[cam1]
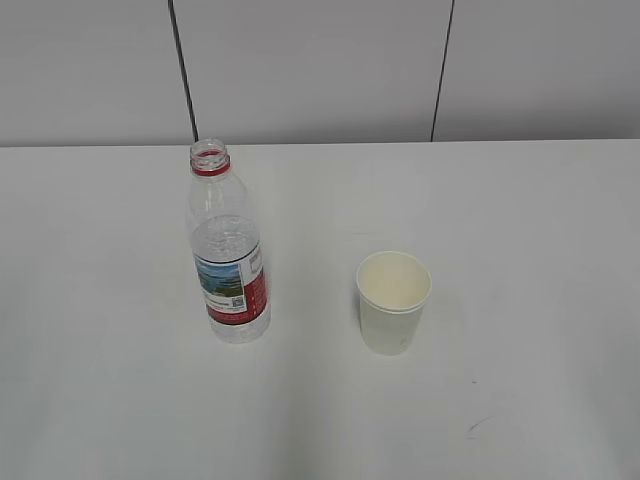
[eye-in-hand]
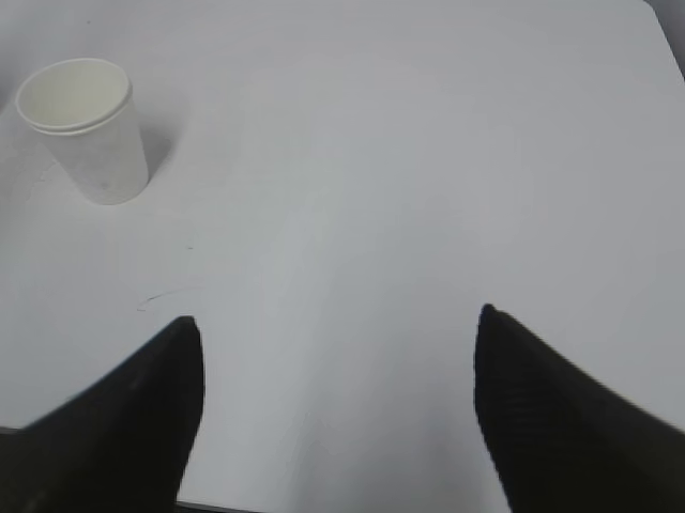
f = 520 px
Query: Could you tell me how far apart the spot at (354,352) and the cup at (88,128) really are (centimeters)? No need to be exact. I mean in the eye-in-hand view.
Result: 23
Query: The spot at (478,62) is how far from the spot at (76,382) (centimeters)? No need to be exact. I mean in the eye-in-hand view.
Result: 46
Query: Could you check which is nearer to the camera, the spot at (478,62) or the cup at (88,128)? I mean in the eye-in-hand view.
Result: cup at (88,128)
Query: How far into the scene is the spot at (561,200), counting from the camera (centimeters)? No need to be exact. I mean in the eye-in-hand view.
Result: 43
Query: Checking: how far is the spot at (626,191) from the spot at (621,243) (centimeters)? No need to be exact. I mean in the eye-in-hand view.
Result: 6
